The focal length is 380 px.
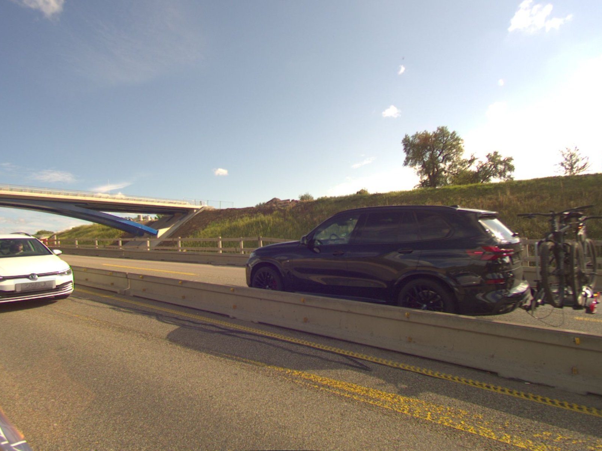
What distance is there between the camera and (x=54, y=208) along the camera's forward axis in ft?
201

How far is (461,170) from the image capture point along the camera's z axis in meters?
68.4

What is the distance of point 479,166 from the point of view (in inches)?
2186

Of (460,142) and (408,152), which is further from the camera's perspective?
(408,152)

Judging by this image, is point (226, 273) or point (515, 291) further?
point (226, 273)

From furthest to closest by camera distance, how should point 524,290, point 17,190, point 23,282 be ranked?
1. point 17,190
2. point 23,282
3. point 524,290

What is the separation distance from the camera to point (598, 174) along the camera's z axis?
4247 centimetres

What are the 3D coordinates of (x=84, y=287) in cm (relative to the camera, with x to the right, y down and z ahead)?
(-579, 161, 979)

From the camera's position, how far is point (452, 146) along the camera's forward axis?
63.9 m

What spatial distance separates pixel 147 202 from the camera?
2884 inches

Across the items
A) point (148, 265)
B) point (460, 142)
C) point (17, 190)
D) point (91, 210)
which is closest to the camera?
point (148, 265)

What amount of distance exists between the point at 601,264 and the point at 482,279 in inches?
44.9

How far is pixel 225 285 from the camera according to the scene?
1009 centimetres

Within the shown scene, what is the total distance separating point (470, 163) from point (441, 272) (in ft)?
186

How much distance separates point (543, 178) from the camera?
4558 cm

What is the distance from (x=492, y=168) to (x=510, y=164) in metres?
2.66

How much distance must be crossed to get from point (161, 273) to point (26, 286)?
5.78 metres

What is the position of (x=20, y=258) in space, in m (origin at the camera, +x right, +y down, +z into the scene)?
(-6.31, 0.72, 8.21)

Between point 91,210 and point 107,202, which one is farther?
point 91,210

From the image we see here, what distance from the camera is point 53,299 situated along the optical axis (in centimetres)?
819

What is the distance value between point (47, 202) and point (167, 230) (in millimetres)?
23279

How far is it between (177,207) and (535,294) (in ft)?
260

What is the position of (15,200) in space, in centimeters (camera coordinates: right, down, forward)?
(-4443, -376, 5652)
